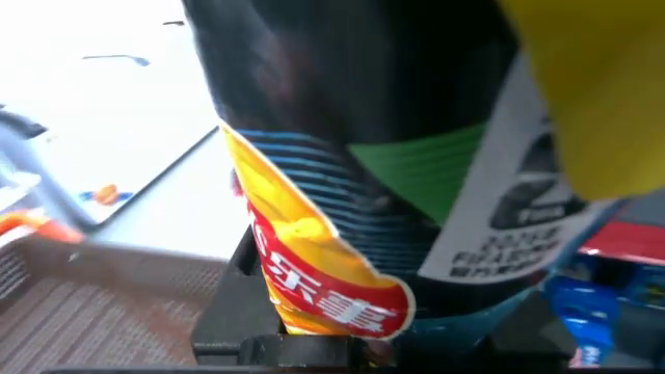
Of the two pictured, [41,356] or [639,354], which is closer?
[41,356]

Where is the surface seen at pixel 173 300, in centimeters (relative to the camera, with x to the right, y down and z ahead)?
(-23.7, 16.7, 51.9)

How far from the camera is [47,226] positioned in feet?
1.811

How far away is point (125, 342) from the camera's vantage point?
484mm

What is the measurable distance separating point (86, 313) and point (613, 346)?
3.050 ft

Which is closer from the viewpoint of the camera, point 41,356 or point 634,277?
point 41,356

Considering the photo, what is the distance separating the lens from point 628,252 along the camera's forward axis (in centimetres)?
39.8

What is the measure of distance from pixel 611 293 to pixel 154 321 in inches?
30.36

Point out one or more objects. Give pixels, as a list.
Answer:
- brown mesh cart (104,311)
- held can (417,178)

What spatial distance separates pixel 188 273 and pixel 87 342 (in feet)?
0.563

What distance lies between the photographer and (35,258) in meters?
0.550

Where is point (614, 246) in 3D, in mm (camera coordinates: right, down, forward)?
(335, 66, 402)

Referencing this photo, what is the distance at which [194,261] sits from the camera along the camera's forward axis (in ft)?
1.594

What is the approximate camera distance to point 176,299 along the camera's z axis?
1.706 ft

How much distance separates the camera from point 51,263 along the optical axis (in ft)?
1.853

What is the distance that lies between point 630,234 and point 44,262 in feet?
2.727

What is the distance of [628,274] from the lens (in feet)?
2.218
